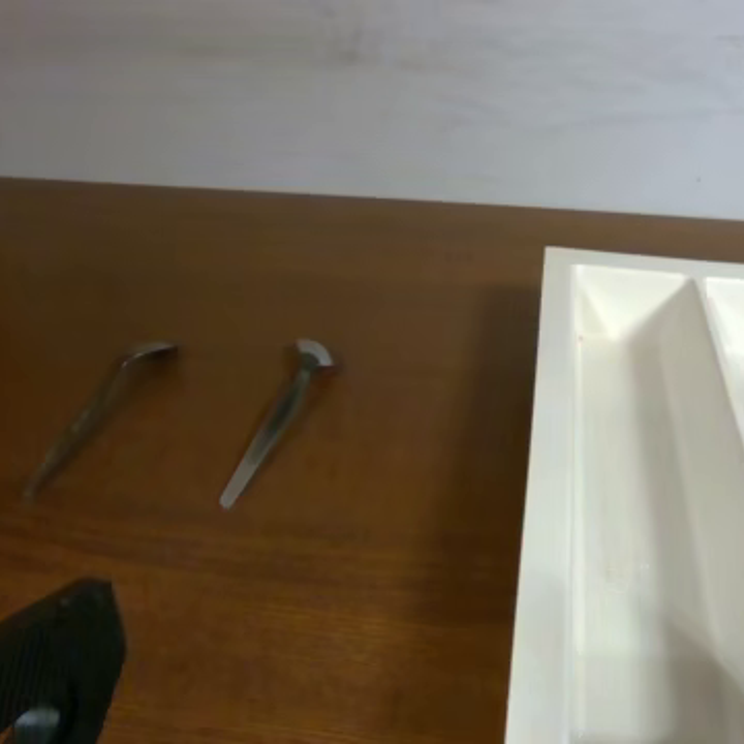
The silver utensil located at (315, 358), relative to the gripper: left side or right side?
left
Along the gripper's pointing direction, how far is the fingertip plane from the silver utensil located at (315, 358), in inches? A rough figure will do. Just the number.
12
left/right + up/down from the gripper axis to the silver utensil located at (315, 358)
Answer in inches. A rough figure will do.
left by 3; down by 4
